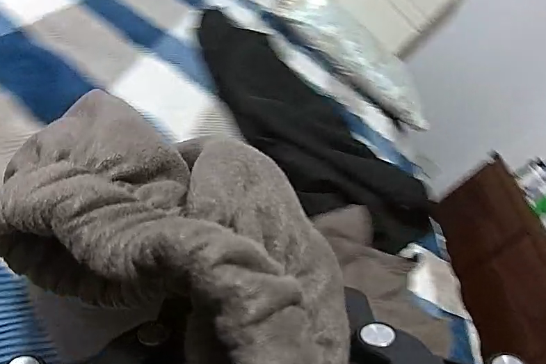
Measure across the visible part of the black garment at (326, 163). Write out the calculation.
Real size ~ 57.4 cm
Edges: (200, 44), (410, 241)
Apparent size = sqrt((410 - 200)**2 + (241 - 44)**2) = 288 px
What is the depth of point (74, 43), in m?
0.59
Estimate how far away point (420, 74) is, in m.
1.91
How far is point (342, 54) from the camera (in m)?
1.44
